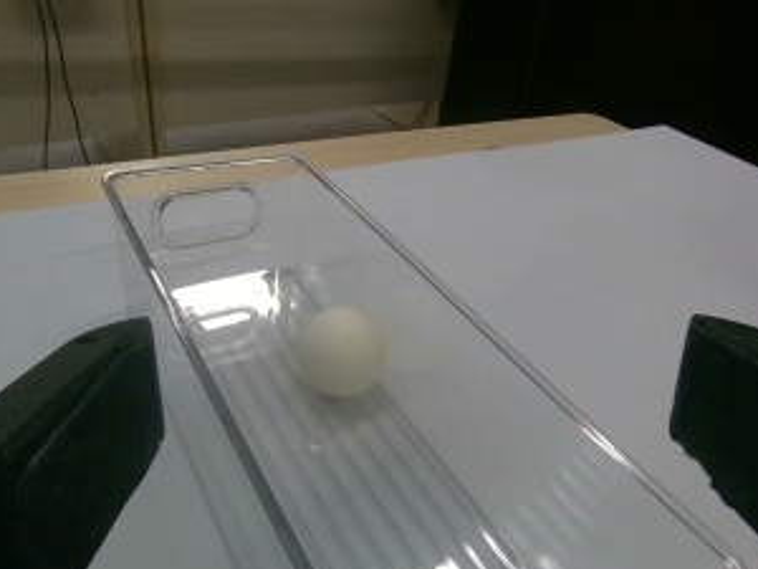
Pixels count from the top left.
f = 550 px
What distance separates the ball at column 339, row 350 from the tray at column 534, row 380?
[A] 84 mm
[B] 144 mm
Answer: A
